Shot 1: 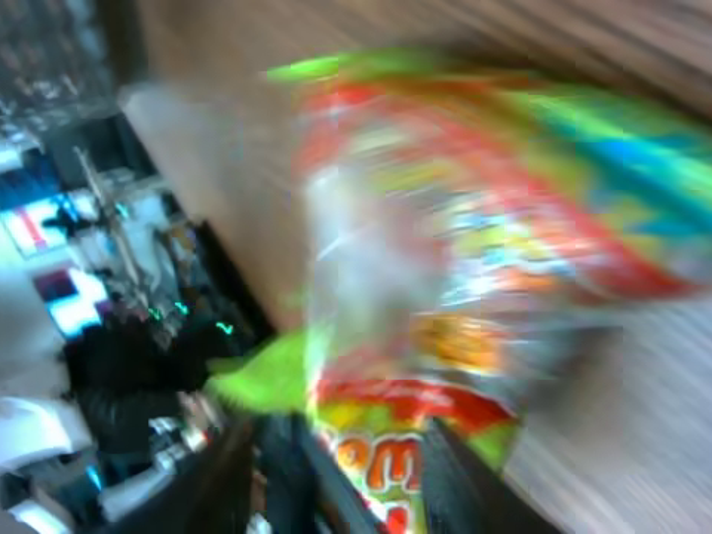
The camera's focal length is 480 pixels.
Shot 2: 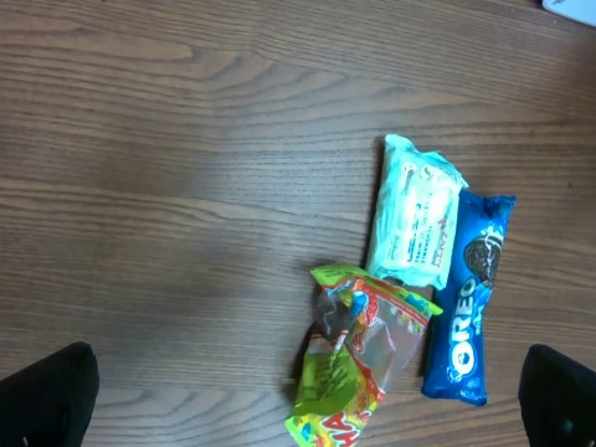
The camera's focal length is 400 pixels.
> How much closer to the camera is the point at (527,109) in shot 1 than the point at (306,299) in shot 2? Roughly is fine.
10 inches
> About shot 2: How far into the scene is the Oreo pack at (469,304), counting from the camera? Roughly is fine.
around 14 inches
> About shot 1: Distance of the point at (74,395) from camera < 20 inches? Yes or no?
yes
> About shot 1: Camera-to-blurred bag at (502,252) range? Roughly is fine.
around 4 inches
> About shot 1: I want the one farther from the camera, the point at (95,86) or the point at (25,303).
the point at (25,303)
